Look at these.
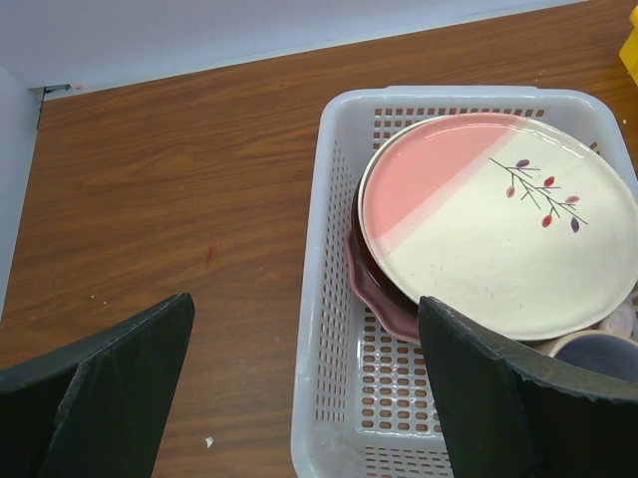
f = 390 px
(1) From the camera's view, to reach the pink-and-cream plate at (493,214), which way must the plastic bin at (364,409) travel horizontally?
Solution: right
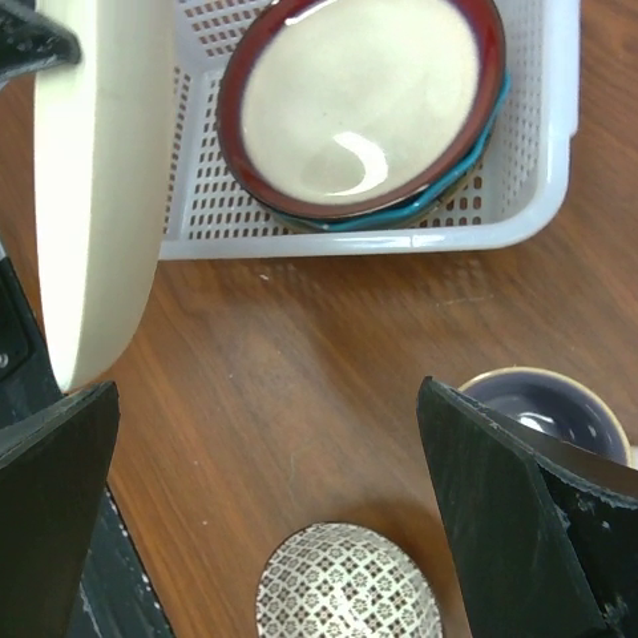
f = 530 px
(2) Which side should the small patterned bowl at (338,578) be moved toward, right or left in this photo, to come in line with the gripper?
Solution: left
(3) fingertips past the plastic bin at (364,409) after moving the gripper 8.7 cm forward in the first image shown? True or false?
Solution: True
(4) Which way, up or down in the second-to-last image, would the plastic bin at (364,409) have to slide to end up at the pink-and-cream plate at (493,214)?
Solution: up
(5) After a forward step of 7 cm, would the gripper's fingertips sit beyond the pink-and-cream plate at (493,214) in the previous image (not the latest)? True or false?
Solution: False
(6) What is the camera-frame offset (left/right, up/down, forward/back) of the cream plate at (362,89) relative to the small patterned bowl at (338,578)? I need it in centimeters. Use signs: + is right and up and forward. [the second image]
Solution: (2.4, 31.6, 5.5)
